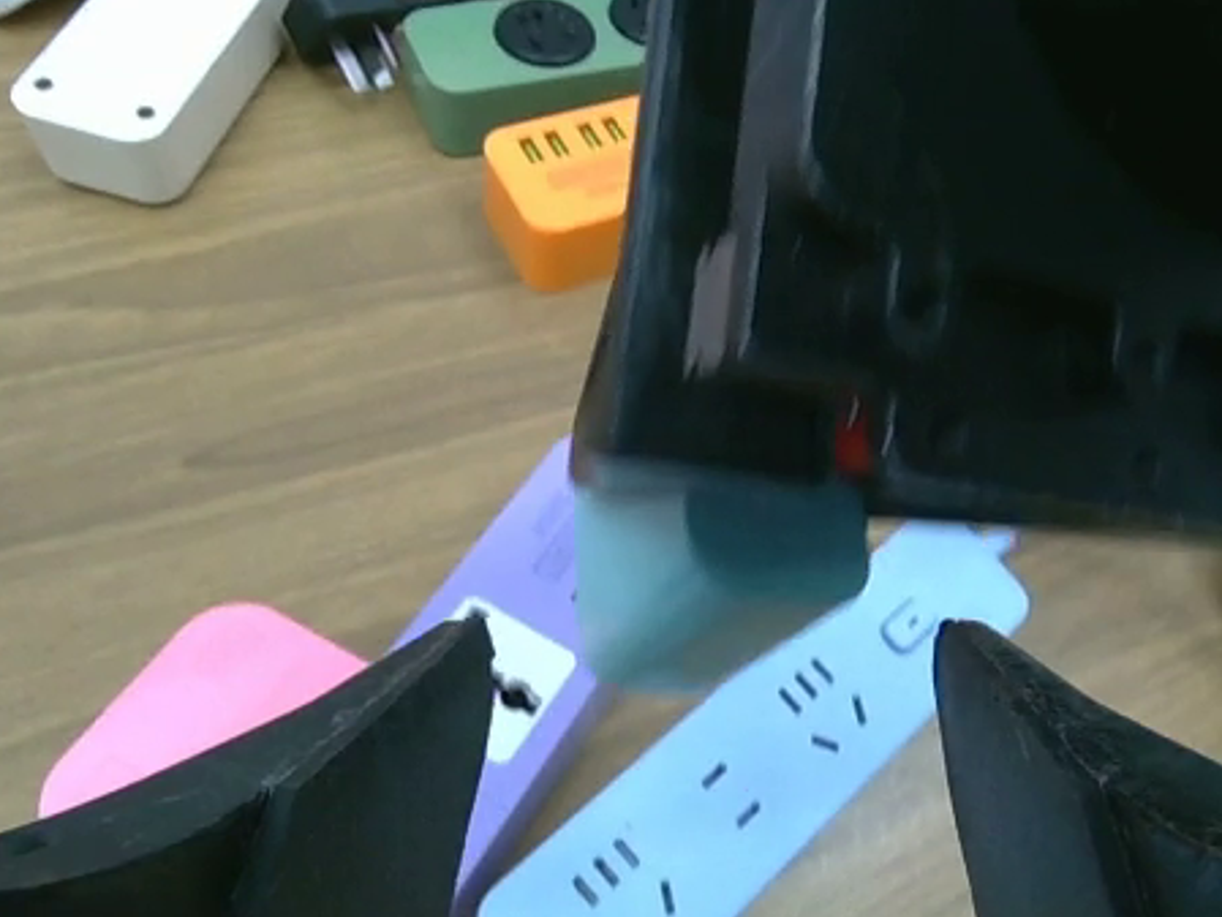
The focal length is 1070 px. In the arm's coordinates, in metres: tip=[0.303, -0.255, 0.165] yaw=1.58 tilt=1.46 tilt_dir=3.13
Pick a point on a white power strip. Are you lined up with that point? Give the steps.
White power strip: at (649, 874)
Going straight down, the gripper lands at: (714, 639)
Offset right in the image ≈ 0.003 m
Offset up in the image ≈ -0.001 m
Image right, in the arm's axes = (cos(yaw), sin(yaw)) = (cos(1.58), sin(1.58)) = (-0.009, 1.000)
Image up, in the arm's axes = (-sin(yaw), cos(yaw)) = (-1.000, -0.009)
Move = offset right * image right + offset up * image up = 0.003 * (-0.009, 1.000) + (-0.001) * (-1.000, -0.009) = (0.001, 0.003) m
New position = tip + move = (0.303, -0.255) + (0.001, 0.003) = (0.304, -0.252) m
Distance to move = sqrt(0.001^2 + 0.003^2) = 0.003 m
Lined up (within 0.02 m)? 0.003 < 0.02, so yes
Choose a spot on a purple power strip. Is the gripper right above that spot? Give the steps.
Purple power strip: at (515, 575)
Going straight down, the gripper lands at: (714, 639)
Offset right in the image ≈ -0.035 m
Offset up in the image ≈ 0.072 m
Image right, in the arm's axes = (cos(yaw), sin(yaw)) = (cos(1.58), sin(1.58)) = (-0.009, 1.000)
Image up, in the arm's axes = (-sin(yaw), cos(yaw)) = (-1.000, -0.009)
Move = offset right * image right + offset up * image up = -0.035 * (-0.009, 1.000) + 0.072 * (-1.000, -0.009) = (-0.072, -0.036) m
New position = tip + move = (0.303, -0.255) + (-0.072, -0.036) = (0.231, -0.291) m
Distance to move = sqrt((-0.072)^2 + (-0.036)^2) = 0.080 m
Lined up (within 0.02 m)? 0.080 >= 0.02, so no
